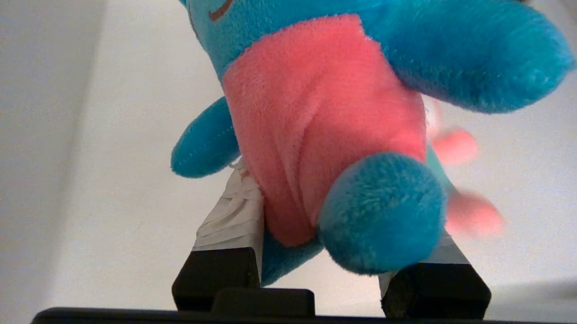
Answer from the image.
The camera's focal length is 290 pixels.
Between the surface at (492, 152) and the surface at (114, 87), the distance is 0.48 metres.
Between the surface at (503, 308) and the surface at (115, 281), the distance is 0.38 metres.
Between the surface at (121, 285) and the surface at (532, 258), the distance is 0.42 metres.
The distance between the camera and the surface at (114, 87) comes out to 0.33 metres.
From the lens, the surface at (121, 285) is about 0.25 metres away.
